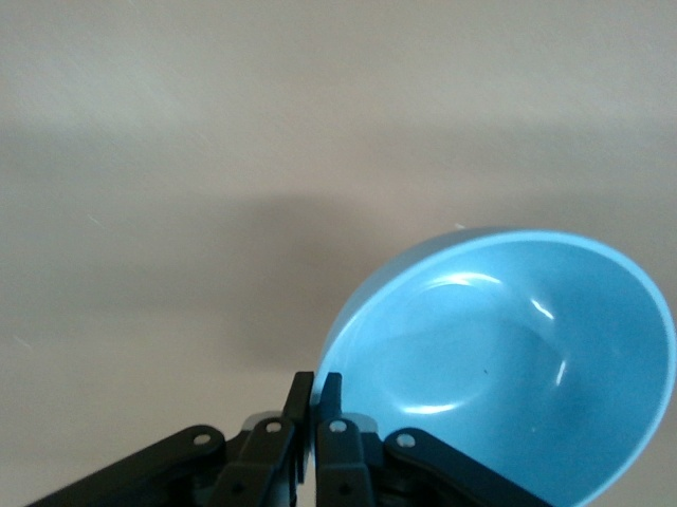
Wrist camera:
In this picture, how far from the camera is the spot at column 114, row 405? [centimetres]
The camera is 32.8 centimetres from the spot at column 114, row 405.
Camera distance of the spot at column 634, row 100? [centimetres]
Estimated at 26.8 centimetres.
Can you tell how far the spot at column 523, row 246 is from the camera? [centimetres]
16.2 centimetres, roughly.
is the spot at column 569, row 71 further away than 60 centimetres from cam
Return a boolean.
false
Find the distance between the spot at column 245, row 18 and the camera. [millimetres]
246 millimetres.
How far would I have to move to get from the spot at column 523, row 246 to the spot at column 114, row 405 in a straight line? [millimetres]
Roughly 328 millimetres.
